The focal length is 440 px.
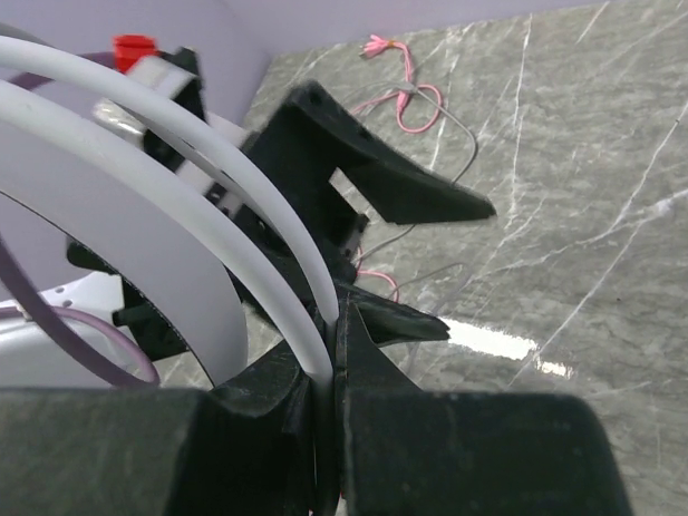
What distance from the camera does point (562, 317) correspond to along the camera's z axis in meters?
0.431

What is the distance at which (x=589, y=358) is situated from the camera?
406mm

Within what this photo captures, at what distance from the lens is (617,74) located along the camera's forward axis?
0.491 m

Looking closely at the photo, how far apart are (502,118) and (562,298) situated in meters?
0.248

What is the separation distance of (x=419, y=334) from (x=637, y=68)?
0.470m

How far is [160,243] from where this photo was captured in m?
0.102

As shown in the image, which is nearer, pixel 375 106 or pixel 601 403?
pixel 601 403

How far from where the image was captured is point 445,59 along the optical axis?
647 mm

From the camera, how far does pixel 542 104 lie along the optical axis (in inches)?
20.86

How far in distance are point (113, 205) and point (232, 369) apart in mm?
53

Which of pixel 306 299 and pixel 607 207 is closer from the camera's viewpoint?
pixel 306 299

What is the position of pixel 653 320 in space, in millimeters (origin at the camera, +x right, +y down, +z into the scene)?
(279, 56, 388)

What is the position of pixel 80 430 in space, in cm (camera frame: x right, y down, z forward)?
(-2.0, 1.3, 3.2)

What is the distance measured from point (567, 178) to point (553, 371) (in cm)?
21.1

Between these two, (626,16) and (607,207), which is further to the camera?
(626,16)

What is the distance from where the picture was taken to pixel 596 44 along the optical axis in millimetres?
520

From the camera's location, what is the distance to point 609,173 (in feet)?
1.498

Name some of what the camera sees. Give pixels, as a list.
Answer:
- thin grey cord [475, 147]
- thin white headband wires [248, 174]
